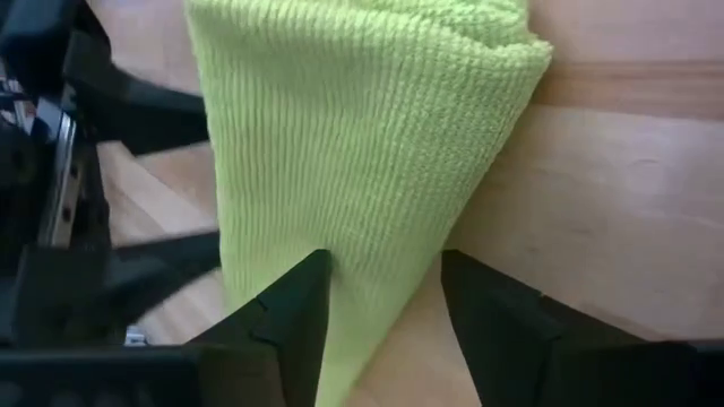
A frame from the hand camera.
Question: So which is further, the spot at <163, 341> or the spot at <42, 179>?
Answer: The spot at <163, 341>

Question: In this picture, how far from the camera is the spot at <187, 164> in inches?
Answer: 10.2 inches

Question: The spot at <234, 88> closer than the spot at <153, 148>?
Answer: Yes

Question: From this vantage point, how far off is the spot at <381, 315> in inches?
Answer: 4.8 inches

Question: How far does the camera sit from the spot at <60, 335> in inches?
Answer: 4.8 inches

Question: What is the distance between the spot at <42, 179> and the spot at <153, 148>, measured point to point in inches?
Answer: 2.0 inches

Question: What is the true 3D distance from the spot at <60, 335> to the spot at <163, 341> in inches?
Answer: 12.7 inches

